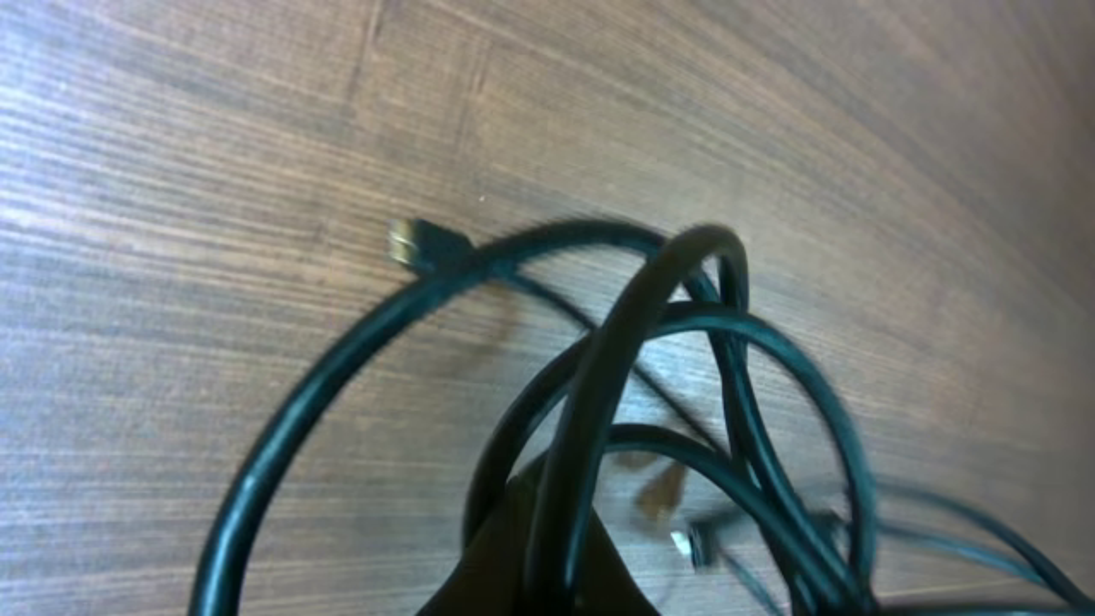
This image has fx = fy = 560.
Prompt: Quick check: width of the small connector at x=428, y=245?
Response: 1.6 centimeters

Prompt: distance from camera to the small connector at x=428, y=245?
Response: 18.6 centimeters

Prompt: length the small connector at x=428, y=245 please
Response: 2.8 centimeters

